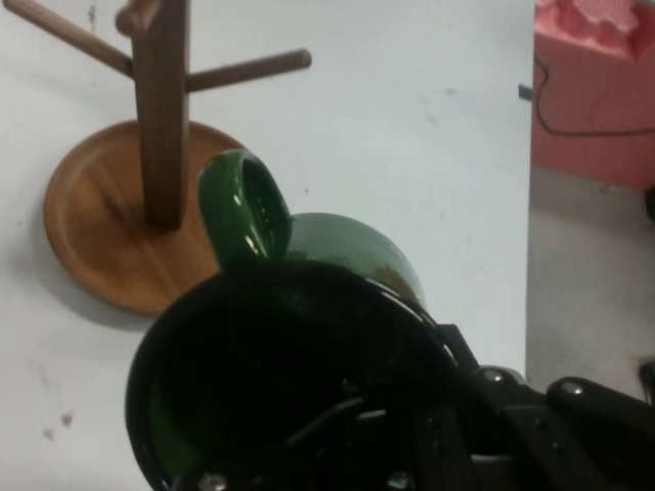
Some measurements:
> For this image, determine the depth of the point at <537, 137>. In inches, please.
In this image, the depth of the point at <537, 137> is roughly 51.3 inches.
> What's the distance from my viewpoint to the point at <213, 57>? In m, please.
In this image, the depth of the point at <213, 57> is roughly 0.505 metres.
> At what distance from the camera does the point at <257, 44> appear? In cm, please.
Along the camera's viewing axis, the point at <257, 44> is 52.3 centimetres out.
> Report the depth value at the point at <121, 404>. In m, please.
Along the camera's viewing axis, the point at <121, 404> is 0.358 metres out.
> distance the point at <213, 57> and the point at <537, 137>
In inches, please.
Measured in 3D, the distance from the point at <213, 57> to the point at <537, 137> is 37.9 inches.
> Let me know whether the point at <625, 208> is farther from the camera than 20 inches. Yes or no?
Yes.
